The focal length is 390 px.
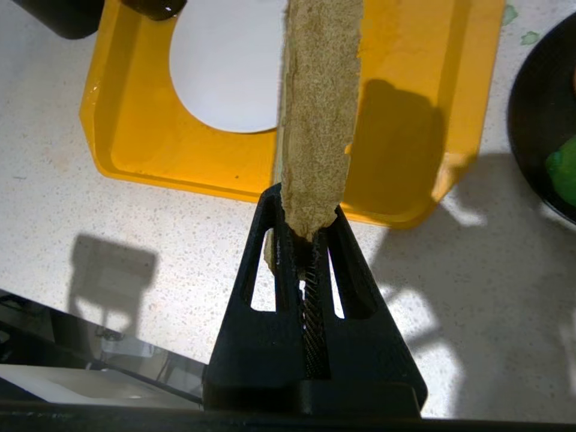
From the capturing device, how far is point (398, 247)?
359 mm

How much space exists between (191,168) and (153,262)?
4.53 inches

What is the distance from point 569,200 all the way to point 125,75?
1.546 feet

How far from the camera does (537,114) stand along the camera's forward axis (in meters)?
0.330

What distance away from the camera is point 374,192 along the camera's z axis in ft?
1.209

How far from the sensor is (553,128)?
327 mm

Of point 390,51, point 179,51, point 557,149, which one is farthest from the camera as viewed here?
point 179,51

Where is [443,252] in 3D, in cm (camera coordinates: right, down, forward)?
(13.5, 3.2, 34.8)

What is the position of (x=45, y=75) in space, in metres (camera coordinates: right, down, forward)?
(-0.338, -0.196, 0.513)

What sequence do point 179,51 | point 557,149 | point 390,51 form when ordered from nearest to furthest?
point 557,149, point 390,51, point 179,51

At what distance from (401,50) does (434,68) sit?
0.036 meters

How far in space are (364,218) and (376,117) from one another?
99mm

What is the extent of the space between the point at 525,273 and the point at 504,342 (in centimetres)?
5.9

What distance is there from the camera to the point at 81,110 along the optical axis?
451mm

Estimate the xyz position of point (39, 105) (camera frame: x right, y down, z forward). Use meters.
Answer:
(-0.343, -0.153, 0.509)

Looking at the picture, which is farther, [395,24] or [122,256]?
[122,256]

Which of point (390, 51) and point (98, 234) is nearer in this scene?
point (390, 51)

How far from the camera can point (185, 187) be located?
0.411 m

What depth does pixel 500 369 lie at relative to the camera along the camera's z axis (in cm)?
32.6

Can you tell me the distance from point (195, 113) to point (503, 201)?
309 mm

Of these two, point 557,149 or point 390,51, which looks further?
point 390,51

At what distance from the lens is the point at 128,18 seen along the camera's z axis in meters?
0.462

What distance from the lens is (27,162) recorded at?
1.651 feet
